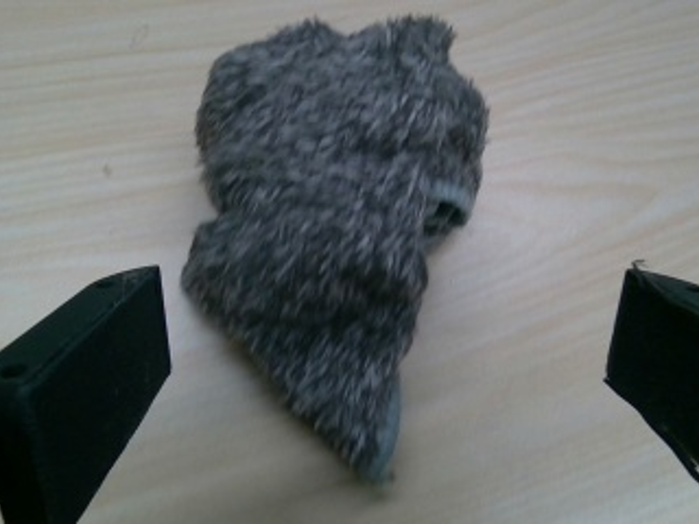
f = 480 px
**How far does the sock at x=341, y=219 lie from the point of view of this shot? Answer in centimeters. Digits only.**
12.1

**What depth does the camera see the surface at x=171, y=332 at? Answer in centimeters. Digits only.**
15.2

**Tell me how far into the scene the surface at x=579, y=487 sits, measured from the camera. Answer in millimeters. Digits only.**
139

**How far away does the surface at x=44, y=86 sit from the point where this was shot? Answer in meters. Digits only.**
0.201

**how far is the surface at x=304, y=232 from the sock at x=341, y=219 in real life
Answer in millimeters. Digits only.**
10

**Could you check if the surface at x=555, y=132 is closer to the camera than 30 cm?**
Yes

